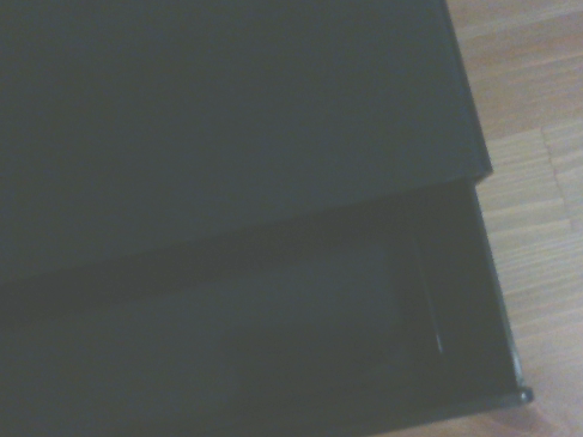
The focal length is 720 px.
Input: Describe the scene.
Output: A dark cabinet or drawer unit is seen from above with a drawer pulled partly open. The part of the drawer in view looks empty. A light wood-grain surface shows along the right side.
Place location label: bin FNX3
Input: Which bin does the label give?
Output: The label gives bin FNX3.
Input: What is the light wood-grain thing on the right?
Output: A wooden surface
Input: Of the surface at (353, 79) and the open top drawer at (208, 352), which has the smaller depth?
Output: The surface at (353, 79).
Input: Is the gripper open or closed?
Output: The gripper isn't visible in this photo, so I can't tell.
